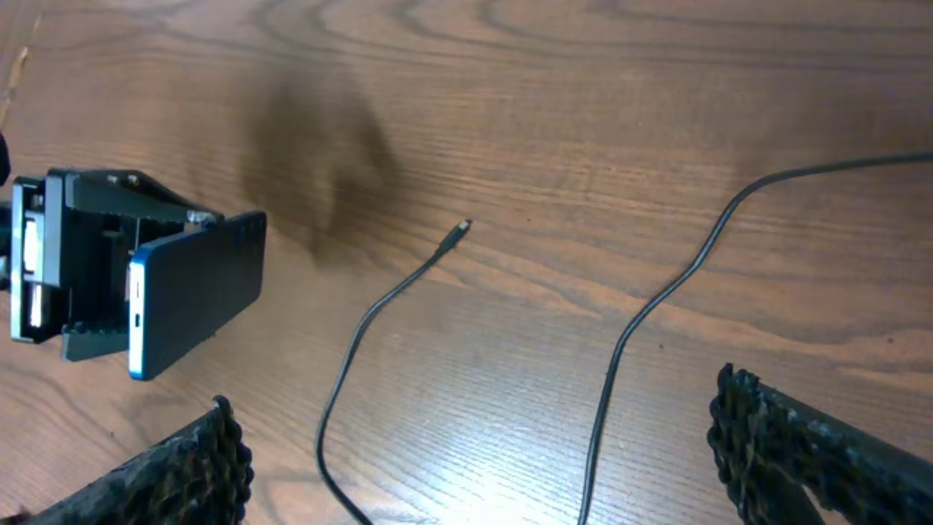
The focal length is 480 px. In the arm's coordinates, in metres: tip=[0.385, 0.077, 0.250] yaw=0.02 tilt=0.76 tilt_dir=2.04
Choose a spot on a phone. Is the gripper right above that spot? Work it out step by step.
Phone: at (197, 292)
Where the gripper would land: (603, 394)
Offset right in the picture ≈ -0.221 m
Offset up in the picture ≈ 0.059 m
Picture right, in the arm's axes = (cos(yaw), sin(yaw)) = (cos(0.02), sin(0.02)) = (1.000, 0.020)
Picture up, in the arm's axes = (-sin(yaw), cos(yaw)) = (-0.020, 1.000)
Move = offset right · picture right + offset up · picture up = -0.221 · (1.000, 0.020) + 0.059 · (-0.020, 1.000) = (-0.222, 0.055) m
New position = tip + move = (0.385, 0.077) + (-0.222, 0.055) = (0.163, 0.132) m
Length of the move = √((-0.222)² + 0.055²) = 0.229 m
Lined up (within 0.02 m)? 0.229 ≥ 0.02, so no
